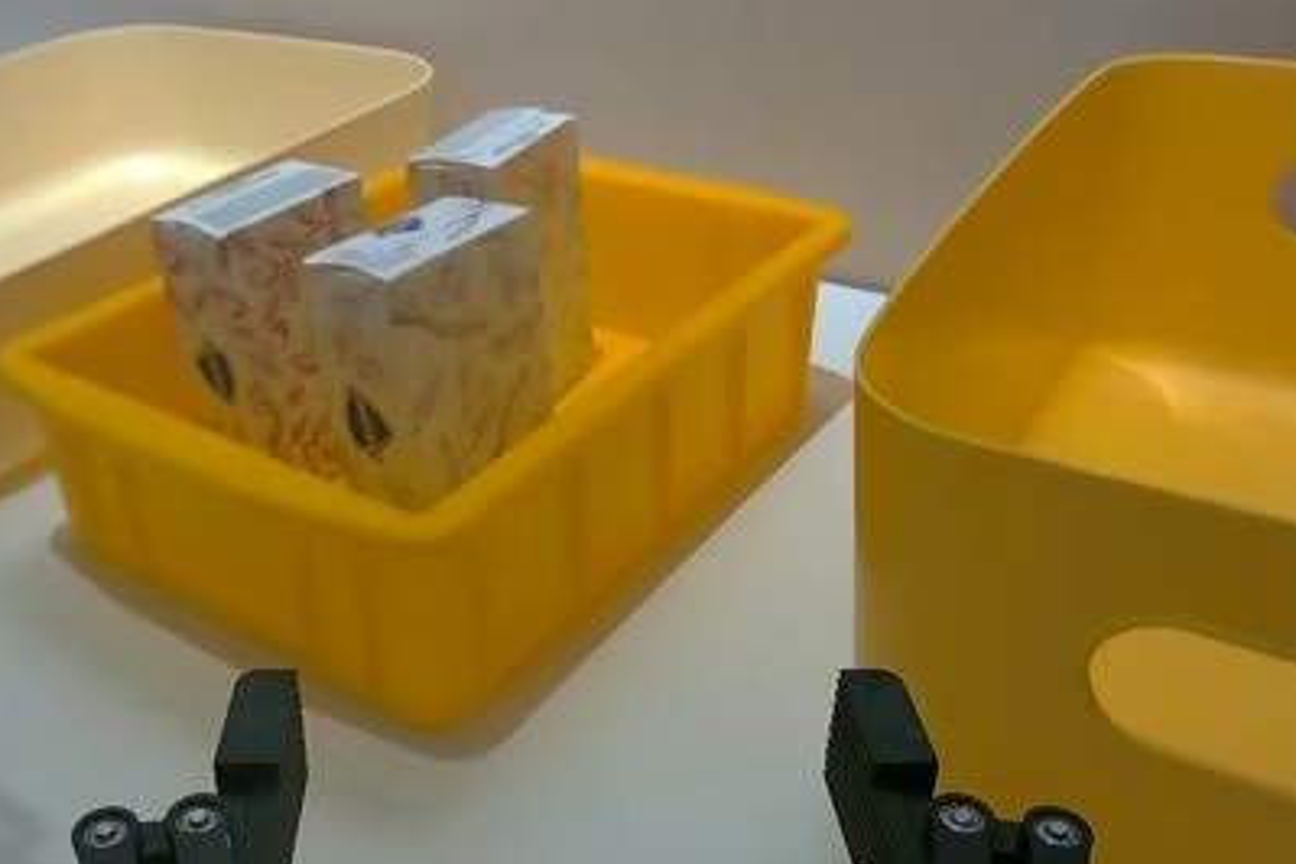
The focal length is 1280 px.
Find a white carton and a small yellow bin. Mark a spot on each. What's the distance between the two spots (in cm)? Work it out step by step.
White carton: pixel (427, 313), depth: about 35.1 cm
Small yellow bin: pixel (1190, 505), depth: about 21.0 cm
Gap in the image plane: about 14.1 cm
Depth gap = 35.1 - 21.0 = 14.1 cm
Straight-line distance = sqrt(gap in the image plane^2 + depth gap^2) = sqrt(14.1^2 + 14.1^2) = 19.9 cm
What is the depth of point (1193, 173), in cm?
44.7
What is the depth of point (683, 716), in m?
0.347
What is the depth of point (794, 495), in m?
0.430
